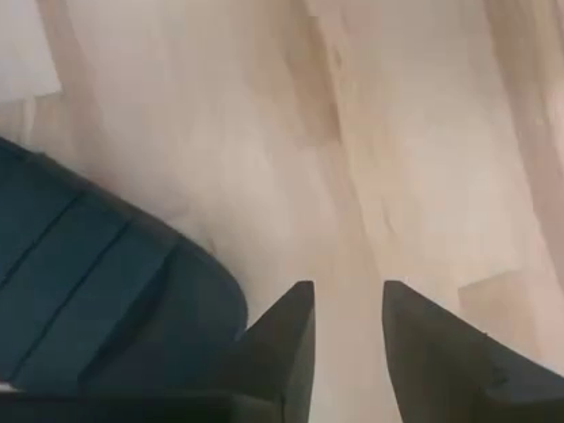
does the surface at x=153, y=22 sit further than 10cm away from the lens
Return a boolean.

true

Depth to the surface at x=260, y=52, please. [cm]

24.8cm

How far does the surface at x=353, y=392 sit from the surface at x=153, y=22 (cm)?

23.4cm

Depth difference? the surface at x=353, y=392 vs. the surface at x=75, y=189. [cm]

6.3cm

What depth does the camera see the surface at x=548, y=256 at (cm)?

26.4cm

